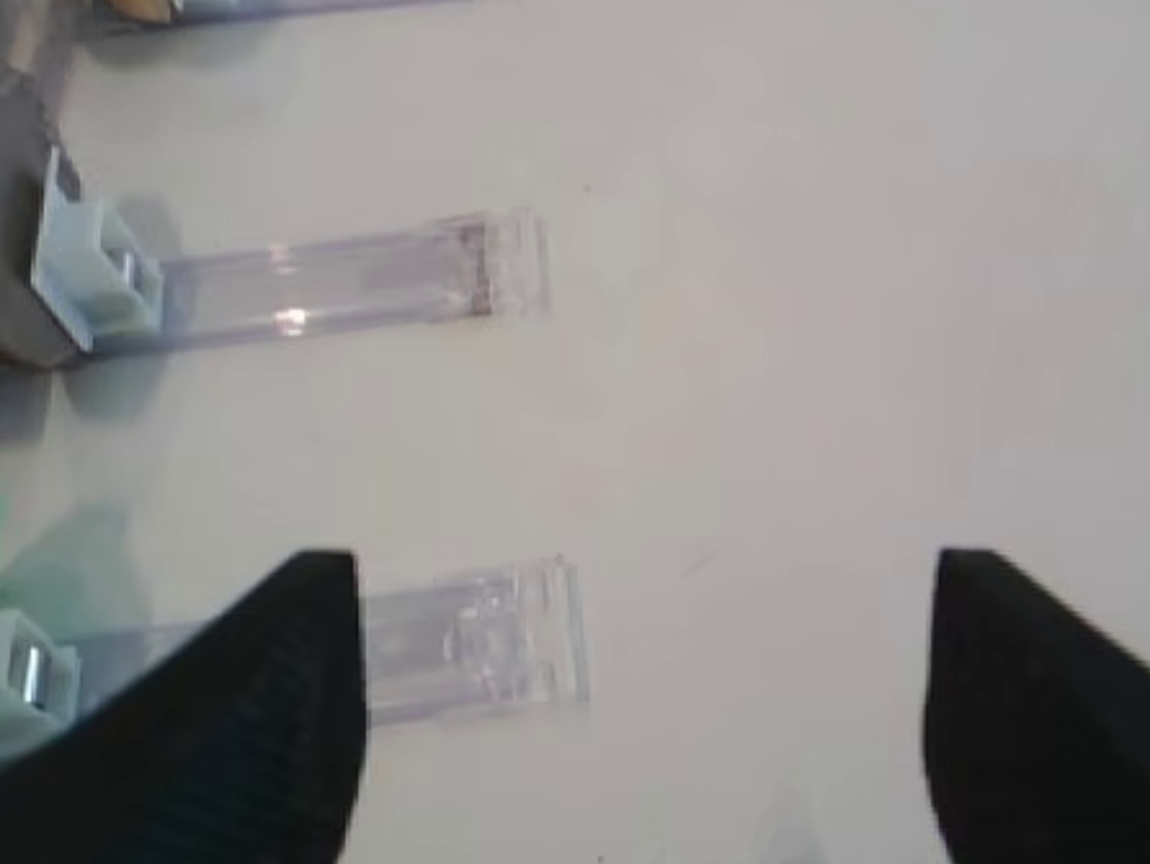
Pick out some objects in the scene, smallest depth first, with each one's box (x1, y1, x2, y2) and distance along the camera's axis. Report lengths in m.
1. clear plastic rail: [72, 557, 588, 727], 0.329 m
2. white plastic block: [31, 150, 165, 353], 0.360 m
3. clear plastic rail: [95, 209, 547, 356], 0.399 m

